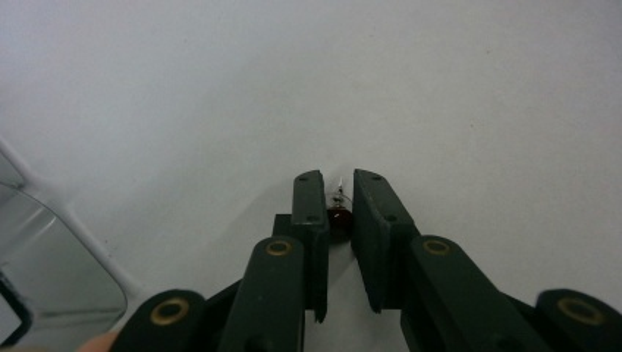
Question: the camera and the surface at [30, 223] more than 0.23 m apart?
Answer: No

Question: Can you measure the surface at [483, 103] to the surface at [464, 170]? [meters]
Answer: 0.033 m or so.

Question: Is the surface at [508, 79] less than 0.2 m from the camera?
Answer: Yes

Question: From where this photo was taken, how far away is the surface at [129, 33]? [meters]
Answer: 0.150 m, roughly.

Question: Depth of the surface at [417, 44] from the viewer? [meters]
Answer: Maybe 0.145 m.

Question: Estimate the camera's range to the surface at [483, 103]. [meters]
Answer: Around 0.133 m.

